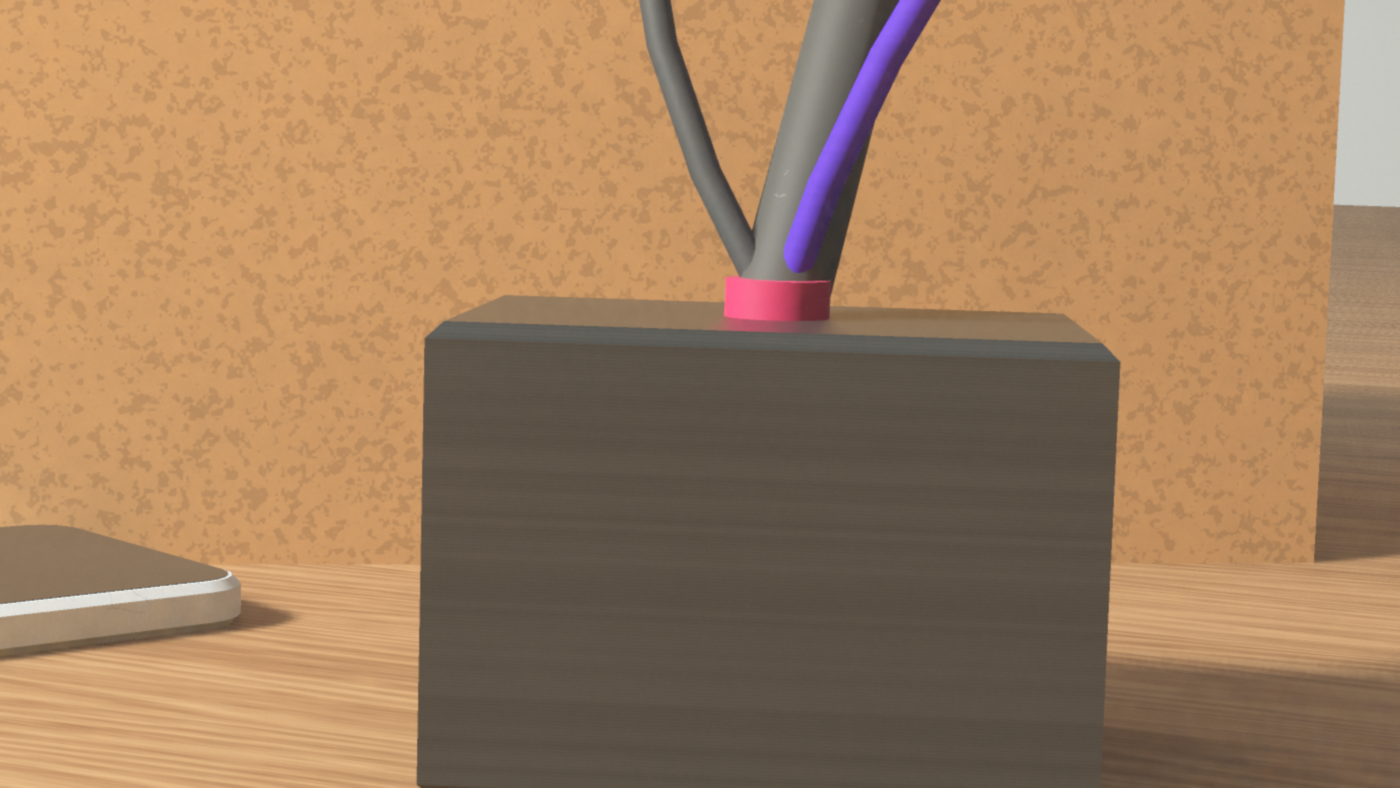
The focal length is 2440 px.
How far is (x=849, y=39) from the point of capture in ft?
1.08

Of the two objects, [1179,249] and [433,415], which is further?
[1179,249]

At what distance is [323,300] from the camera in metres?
0.46

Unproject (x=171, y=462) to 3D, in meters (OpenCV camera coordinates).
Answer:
(-0.099, 0.013, 0.457)

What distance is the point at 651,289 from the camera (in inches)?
18.50

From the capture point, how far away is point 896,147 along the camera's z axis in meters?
0.47

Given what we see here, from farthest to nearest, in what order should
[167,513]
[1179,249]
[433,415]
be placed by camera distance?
1. [1179,249]
2. [167,513]
3. [433,415]

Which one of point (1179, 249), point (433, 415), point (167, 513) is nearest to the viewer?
point (433, 415)

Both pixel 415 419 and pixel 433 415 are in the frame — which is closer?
pixel 433 415

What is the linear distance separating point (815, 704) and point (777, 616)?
1.2 centimetres

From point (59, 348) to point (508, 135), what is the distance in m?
0.09

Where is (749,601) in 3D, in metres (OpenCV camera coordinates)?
(0.006, 0.025, 0.296)

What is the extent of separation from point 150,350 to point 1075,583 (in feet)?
0.72

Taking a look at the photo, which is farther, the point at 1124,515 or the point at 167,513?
the point at 1124,515

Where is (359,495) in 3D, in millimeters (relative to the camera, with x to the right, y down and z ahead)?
(-65, 19, 464)

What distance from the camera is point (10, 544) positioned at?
428mm

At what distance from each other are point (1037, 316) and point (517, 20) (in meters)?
0.16

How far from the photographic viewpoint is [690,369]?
29.4cm

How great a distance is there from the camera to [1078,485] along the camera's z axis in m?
0.29

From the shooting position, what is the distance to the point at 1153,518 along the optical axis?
49.3 centimetres

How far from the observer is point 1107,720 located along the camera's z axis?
1.165ft

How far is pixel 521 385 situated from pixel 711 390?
0.02m

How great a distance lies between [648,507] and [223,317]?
0.18m
